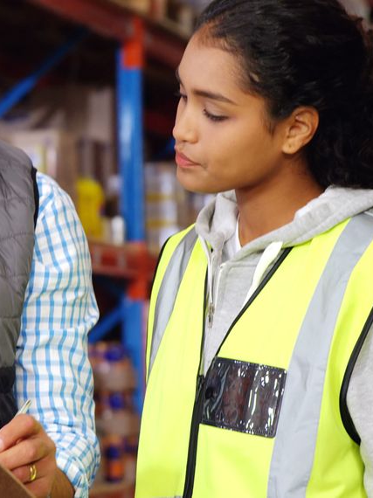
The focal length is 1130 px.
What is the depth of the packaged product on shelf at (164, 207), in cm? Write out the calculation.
Edges: (154, 162), (156, 252)
Physical size ≈ 37.6 cm
Size in pixels = sqrt((156 - 154)^2 + (252 - 162)^2) = 90 px
Distance from the camera = focal length * physical size / size in pixels = 1130 * 37.6 / 90 = 472.1 cm
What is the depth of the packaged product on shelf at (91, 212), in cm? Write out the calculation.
Edges: (89, 176), (89, 239)
Physical size ≈ 23.4 cm
Size in pixels = 239 - 176 = 63 px
Distance from the camera = focal length * physical size / size in pixels = 1130 * 23.4 / 63 = 419.7 cm
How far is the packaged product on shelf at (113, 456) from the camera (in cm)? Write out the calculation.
Edges: (112, 435), (112, 482)
Physical size ≈ 17.6 cm
Size in pixels = 482 - 435 = 47 px
Distance from the camera = focal length * physical size / size in pixels = 1130 * 17.6 / 47 = 423.1 cm
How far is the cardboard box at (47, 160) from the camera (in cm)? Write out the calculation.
Edges: (12, 131), (73, 193)
Physical size ≈ 32.1 cm
Size in pixels = sqrt((73 - 12)^2 + (193 - 131)^2) = 87 px
Distance from the camera = focal length * physical size / size in pixels = 1130 * 32.1 / 87 = 416.9 cm
